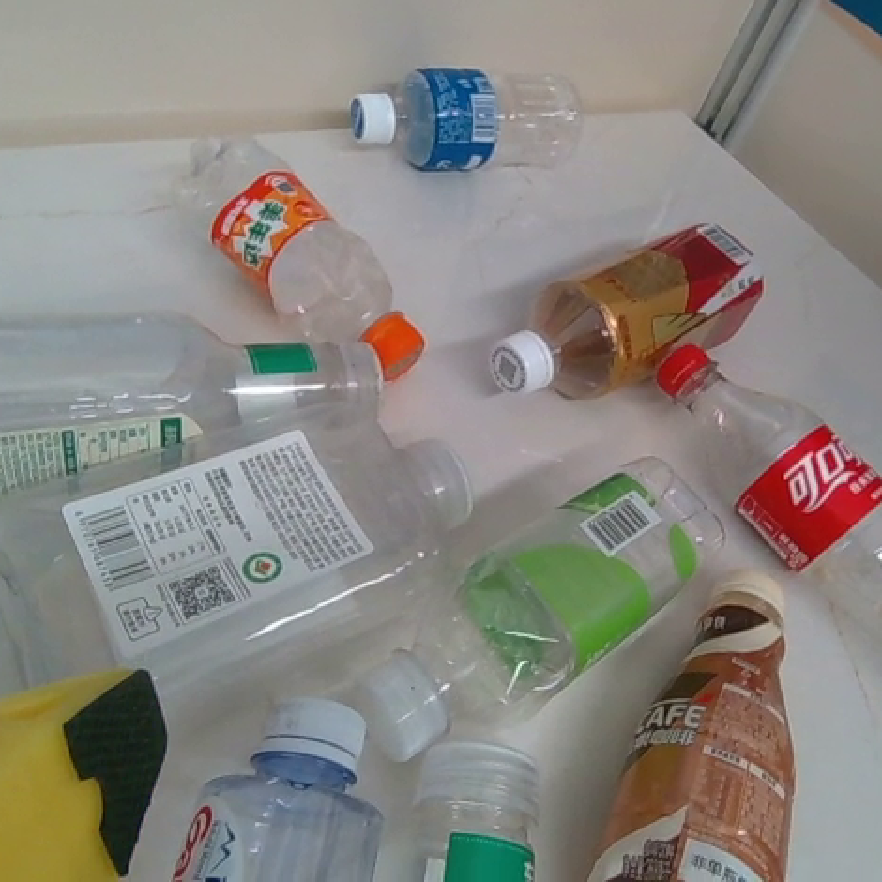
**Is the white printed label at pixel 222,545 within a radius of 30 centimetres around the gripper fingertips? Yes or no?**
Yes.

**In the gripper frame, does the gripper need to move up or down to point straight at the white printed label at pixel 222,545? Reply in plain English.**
To aim directly at the white printed label at pixel 222,545, the end effector must shift, in its own frame, down.

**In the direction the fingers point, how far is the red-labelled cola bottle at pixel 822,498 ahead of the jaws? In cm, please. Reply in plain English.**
Along where the gripper points, the separation between its tips and the red-labelled cola bottle at pixel 822,498 is 22.7 centimetres.

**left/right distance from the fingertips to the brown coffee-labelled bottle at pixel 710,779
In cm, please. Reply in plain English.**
Laterally, the brown coffee-labelled bottle at pixel 710,779 lies away from the gripper tips by 6.1 centimetres right.

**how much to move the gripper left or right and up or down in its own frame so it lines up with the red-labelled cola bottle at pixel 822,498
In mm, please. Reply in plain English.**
To line the gripper up with the red-labelled cola bottle at pixel 822,498 in its own frame, it should move 141 millimetres right and 105 millimetres down.

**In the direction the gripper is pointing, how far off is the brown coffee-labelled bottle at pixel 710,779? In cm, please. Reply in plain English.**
For the fingertips to be even with the brown coffee-labelled bottle at pixel 710,779, the arm must advance 9.5 centimetres.

